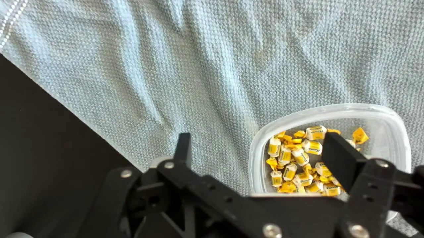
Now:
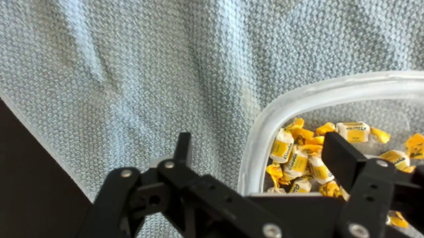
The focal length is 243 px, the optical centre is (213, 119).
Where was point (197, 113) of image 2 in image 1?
[220, 133]
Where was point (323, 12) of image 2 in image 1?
[286, 66]
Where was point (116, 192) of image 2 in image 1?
on the gripper
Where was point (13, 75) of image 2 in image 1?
[111, 127]
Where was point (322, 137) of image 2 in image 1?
[297, 139]
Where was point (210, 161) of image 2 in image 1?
[232, 160]
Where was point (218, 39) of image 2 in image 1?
[225, 94]
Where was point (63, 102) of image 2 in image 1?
[141, 138]
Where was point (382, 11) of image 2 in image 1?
[322, 60]
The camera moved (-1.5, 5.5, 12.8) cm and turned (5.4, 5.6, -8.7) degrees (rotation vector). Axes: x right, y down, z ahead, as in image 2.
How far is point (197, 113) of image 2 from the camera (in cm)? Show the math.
In image 1: (220, 133)
Lens distortion: small
Corrected for the turn = (220, 133) rotated by (-5.4, -5.6, 8.7) degrees = (192, 155)
Parallax in y = 155 − 113 = 42 px
Pixels from centre = 155 − 119 = 36 px
Depth = (focal length × move down − pixels from centre × move ahead) / parallax = (243 × 5.5 − 36 × 12.8) / 42 = (1336.5 − 460.8) / 42 = 875.7 / 42 = 20.9 cm
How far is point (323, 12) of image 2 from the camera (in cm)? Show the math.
In image 1: (286, 66)
Lens distortion: small
Corrected for the turn = (286, 66) rotated by (-5.4, -5.6, 8.7) degrees = (265, 100)
Parallax in y = 100 − 12 = 88 px
Pixels from centre = 100 − 119 = -19 px
Depth = (focal length × move down − pixels from centre × move ahead) / parallax = (243 × 5.5 − (-19) × 12.8) / 88 = (1336.5 − (-243.2)) / 88 = 1579.7 / 88 = 18.0 cm
